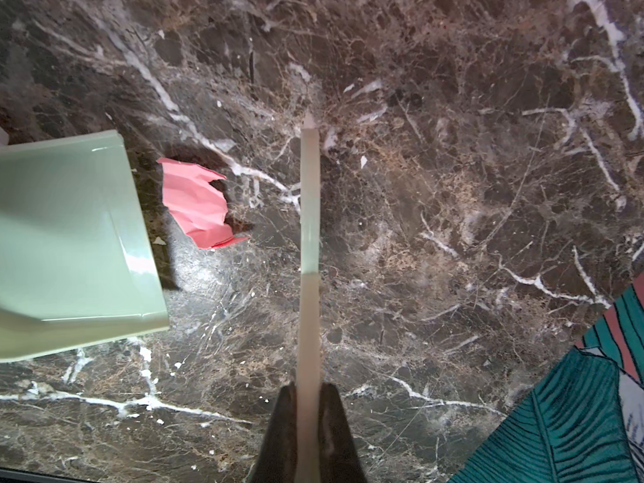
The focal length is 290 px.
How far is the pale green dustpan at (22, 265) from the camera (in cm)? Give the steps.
Actual span ≈ 13.3 cm
Endpoints: (6, 147), (35, 355)
Apparent span = √((35 − 6)² + (355 − 147)²) = 210 px
Distance = focal length × actual span ÷ apparent span = 290 × 13.3 ÷ 210 = 18.4 cm
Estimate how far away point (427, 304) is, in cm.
28.9
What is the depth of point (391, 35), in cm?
19.8
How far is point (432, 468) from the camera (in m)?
0.393
